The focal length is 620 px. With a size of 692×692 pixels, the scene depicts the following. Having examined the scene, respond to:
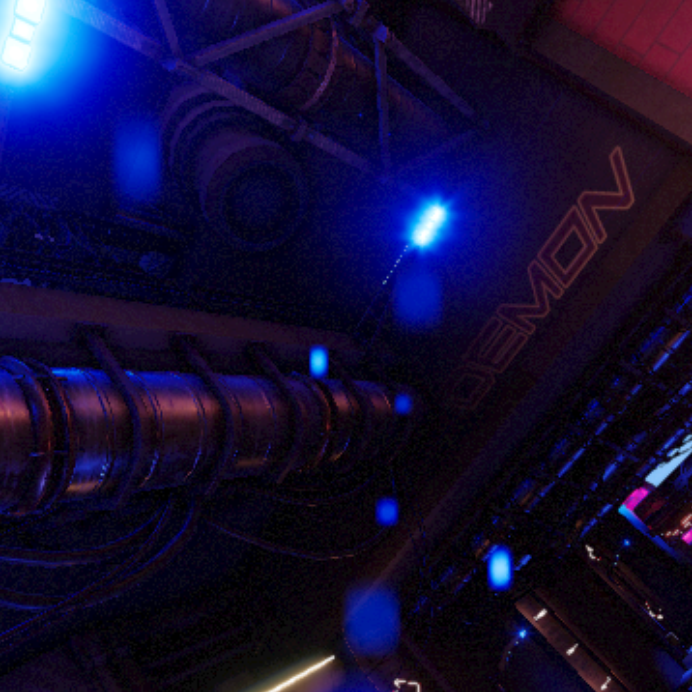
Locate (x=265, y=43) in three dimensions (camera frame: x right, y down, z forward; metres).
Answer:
(-1.11, -4.32, 10.14)

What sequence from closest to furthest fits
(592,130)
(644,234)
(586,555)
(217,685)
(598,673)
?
(644,234) < (592,130) < (217,685) < (598,673) < (586,555)

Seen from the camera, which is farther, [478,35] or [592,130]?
[478,35]

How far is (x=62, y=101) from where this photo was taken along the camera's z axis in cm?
1393

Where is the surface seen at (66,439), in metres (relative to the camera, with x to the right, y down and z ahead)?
(-3.19, 1.14, 7.34)

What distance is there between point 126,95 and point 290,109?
513 cm

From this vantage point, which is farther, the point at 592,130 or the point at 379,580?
the point at 379,580

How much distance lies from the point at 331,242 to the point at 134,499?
357 inches

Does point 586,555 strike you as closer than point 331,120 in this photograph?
No

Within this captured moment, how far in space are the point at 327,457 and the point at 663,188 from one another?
7868 mm

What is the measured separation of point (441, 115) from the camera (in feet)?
49.6

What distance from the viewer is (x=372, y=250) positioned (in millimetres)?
15990

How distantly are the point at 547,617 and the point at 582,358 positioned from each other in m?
13.6

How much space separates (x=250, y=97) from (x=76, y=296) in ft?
13.2

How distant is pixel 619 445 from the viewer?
52.6ft

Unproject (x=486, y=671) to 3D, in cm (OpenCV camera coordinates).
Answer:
(449, 1041, 1804)

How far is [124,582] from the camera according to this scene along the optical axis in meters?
7.67

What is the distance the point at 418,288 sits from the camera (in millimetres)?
14912

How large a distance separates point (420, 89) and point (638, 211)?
629 cm

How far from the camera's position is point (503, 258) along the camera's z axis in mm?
13547

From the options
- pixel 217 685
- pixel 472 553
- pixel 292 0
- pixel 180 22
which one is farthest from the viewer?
pixel 472 553

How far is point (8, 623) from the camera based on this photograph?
12.1m

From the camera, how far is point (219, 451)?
363 inches
